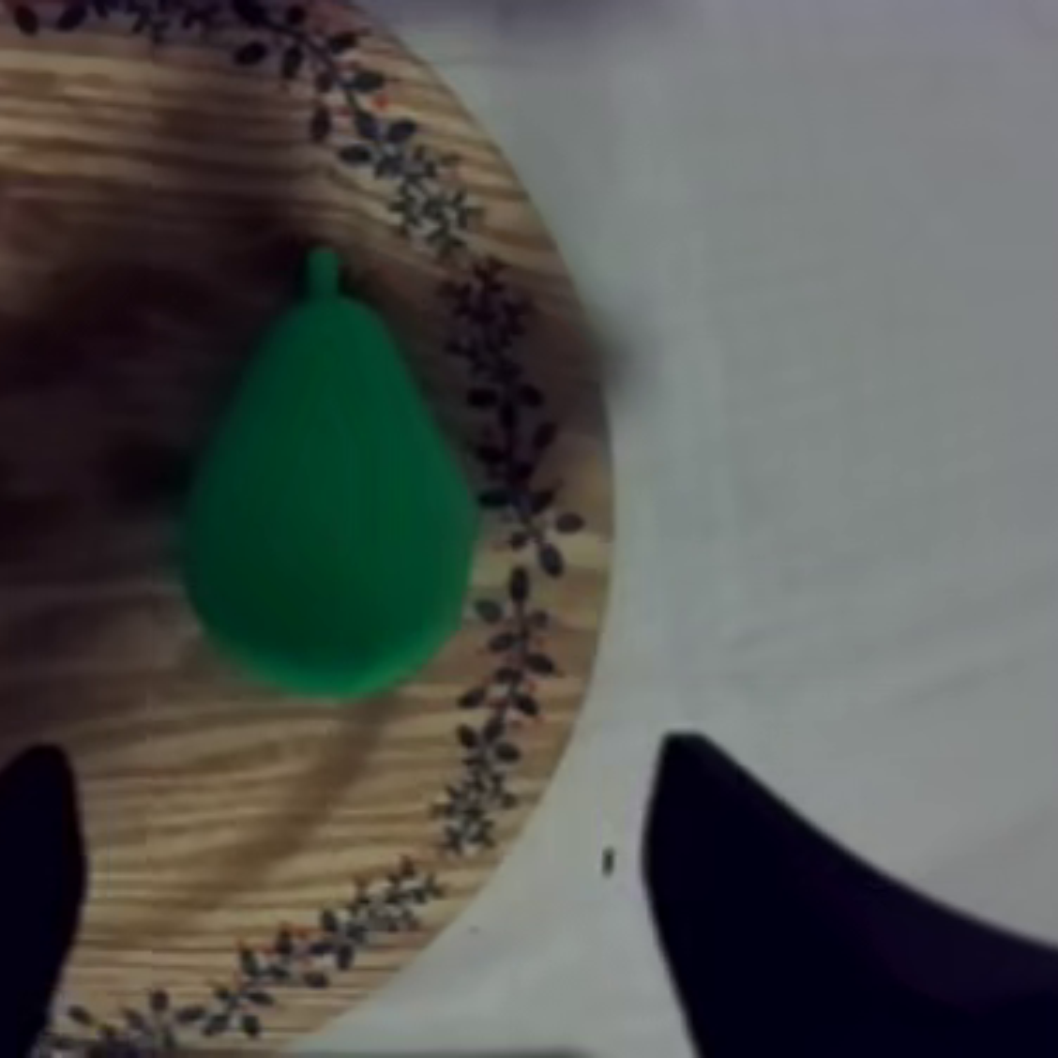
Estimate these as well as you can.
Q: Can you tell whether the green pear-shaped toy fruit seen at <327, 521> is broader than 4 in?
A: no
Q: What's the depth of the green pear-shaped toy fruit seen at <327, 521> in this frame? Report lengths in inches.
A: 8.0 in
